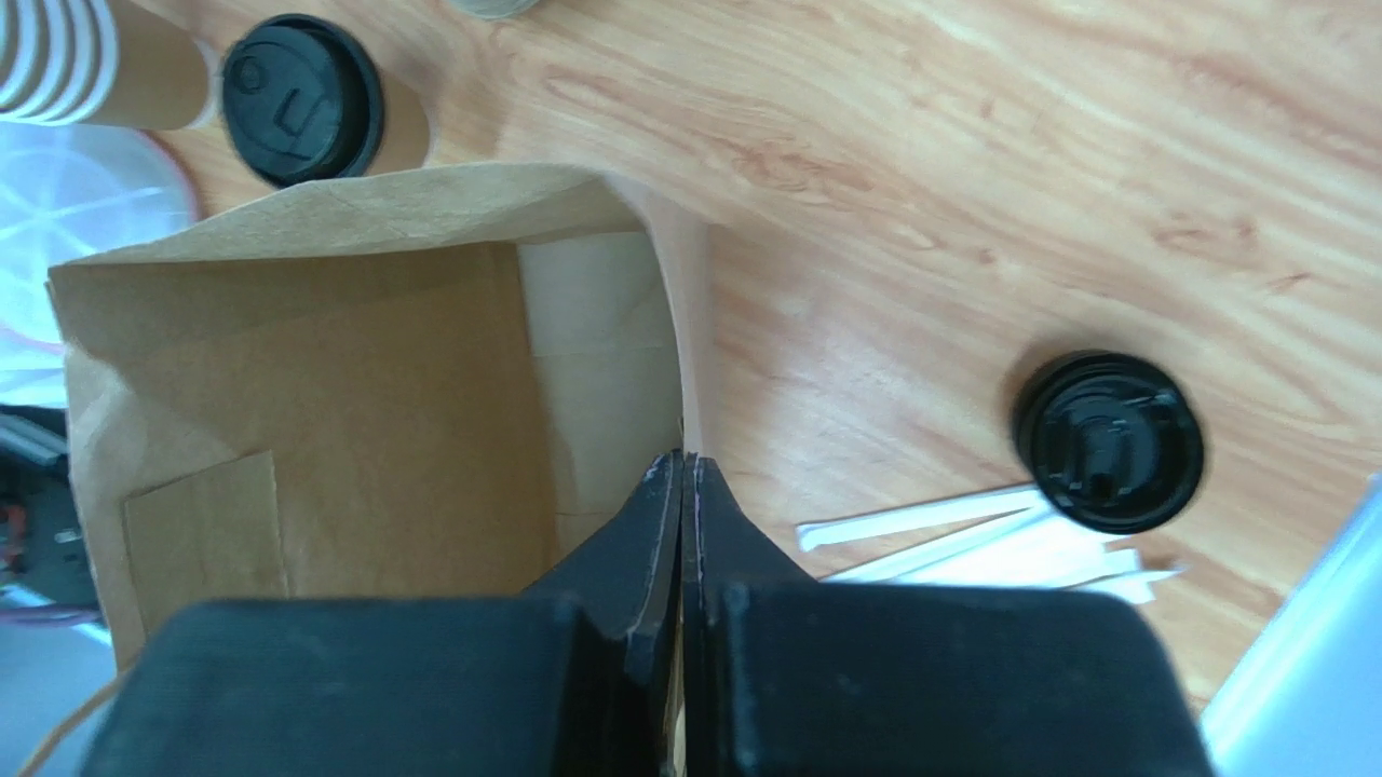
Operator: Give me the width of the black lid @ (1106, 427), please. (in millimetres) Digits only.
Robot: 87
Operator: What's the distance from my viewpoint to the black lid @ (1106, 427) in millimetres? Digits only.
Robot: 381
